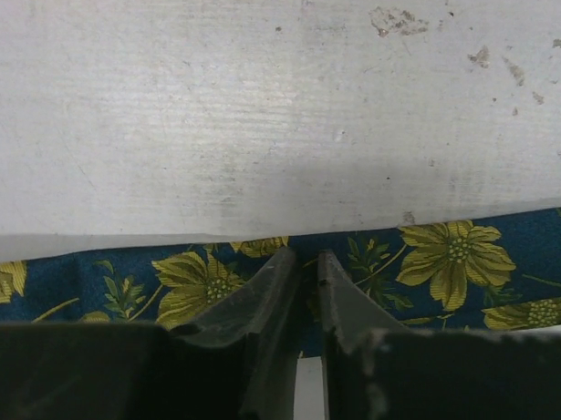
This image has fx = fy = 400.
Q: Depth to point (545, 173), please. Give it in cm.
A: 15.1 cm.
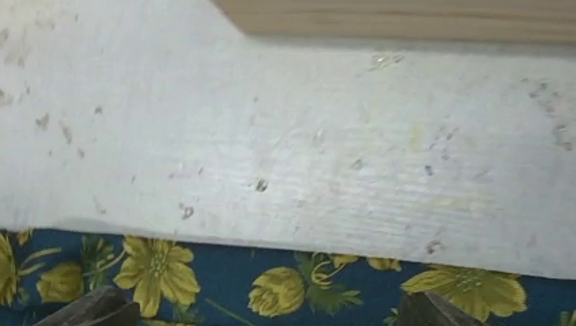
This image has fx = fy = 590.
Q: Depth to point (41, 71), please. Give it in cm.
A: 30.6 cm.
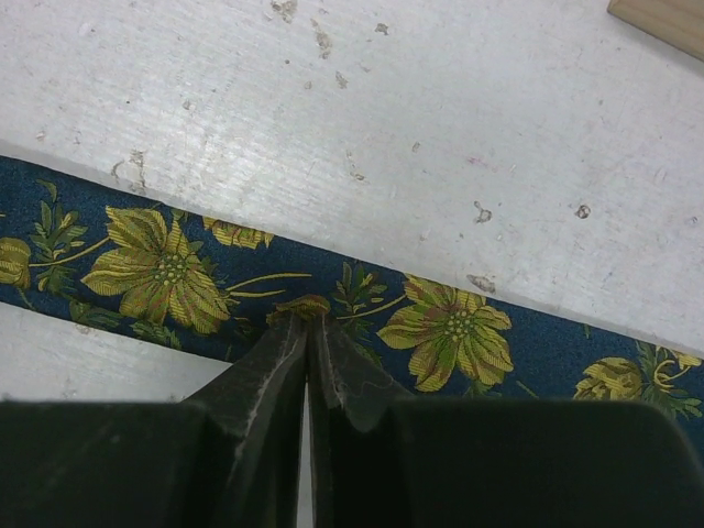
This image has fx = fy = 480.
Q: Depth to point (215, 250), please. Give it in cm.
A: 14.4 cm.
